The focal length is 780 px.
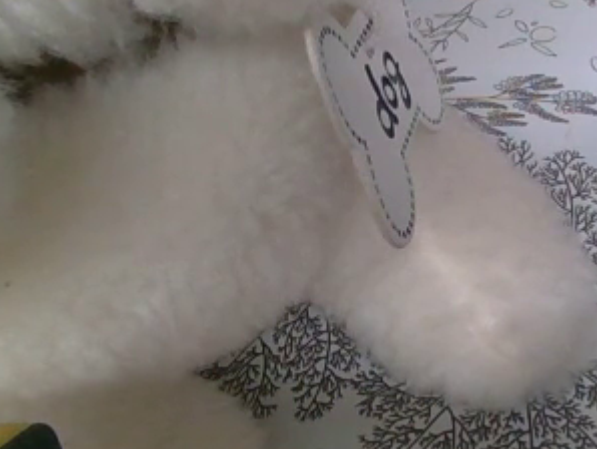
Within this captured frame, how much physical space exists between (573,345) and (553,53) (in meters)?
0.11

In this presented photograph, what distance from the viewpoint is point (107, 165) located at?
0.326ft

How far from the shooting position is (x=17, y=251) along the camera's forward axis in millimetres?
101

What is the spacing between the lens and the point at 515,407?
17.0 centimetres

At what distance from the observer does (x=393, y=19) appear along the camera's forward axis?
126 millimetres

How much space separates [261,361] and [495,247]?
7.1 centimetres

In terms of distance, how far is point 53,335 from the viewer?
0.12 meters

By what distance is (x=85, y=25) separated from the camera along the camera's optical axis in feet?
0.26

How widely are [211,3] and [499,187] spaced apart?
0.308 feet

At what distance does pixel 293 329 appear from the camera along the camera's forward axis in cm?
20.0

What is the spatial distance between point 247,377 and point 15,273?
9.9 centimetres

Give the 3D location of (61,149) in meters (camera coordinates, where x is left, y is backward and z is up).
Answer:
(0.027, -0.095, 0.009)

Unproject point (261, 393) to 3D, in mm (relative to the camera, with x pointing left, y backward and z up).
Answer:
(8, -192, -40)

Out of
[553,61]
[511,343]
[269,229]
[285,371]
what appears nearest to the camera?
[269,229]

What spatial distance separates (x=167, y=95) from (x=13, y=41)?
2.1 cm

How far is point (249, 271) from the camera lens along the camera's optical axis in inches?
4.97

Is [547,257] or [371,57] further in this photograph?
[547,257]

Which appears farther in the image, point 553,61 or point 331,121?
point 553,61

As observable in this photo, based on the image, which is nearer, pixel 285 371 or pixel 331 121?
pixel 331 121

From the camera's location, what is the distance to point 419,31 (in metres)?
0.26

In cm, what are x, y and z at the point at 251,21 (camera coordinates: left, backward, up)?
(0.5, -8.7, 2.3)

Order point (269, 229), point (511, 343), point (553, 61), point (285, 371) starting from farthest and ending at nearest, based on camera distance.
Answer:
point (553, 61) → point (285, 371) → point (511, 343) → point (269, 229)
